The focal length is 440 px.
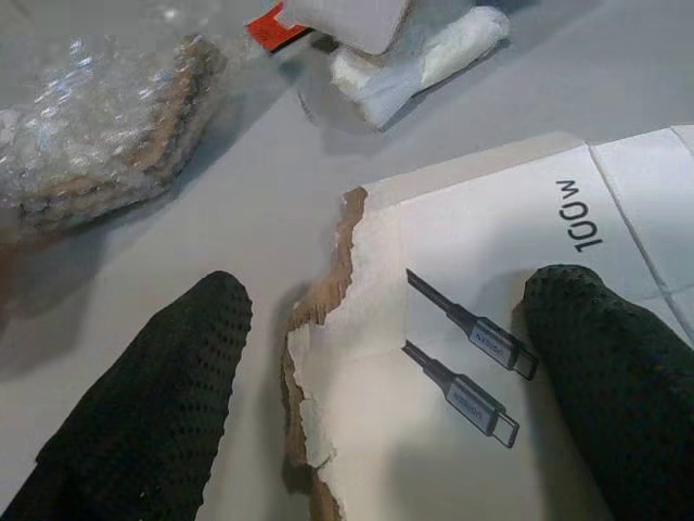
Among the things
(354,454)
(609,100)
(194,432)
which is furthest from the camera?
(609,100)

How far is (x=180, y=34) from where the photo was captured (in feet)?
0.60

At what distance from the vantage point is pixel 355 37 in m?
0.15

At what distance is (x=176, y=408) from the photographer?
6.3cm

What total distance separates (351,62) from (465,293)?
9.7 centimetres

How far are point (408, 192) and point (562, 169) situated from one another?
0.04 m

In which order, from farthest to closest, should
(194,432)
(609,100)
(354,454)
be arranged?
(609,100) → (354,454) → (194,432)

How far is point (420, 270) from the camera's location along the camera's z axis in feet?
0.39

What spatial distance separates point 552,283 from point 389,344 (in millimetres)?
40

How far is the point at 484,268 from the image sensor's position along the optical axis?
0.372 ft

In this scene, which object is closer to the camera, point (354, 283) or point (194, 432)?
point (194, 432)

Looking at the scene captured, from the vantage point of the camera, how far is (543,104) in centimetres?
15.3

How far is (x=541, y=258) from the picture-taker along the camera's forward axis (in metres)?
0.11

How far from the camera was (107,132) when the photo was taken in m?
0.17

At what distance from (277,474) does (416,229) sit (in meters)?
0.07

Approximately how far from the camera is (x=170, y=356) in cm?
6.7

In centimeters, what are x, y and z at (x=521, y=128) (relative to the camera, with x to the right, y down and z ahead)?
(5.8, -4.4, 14.9)

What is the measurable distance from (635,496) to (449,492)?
0.03 m

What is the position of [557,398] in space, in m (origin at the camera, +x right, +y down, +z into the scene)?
(0.039, 0.026, 0.083)

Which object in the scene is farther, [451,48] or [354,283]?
[451,48]

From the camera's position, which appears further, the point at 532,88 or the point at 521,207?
the point at 532,88

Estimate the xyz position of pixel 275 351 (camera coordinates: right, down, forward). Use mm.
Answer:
(-20, 25, 121)

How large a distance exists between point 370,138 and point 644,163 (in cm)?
9.3
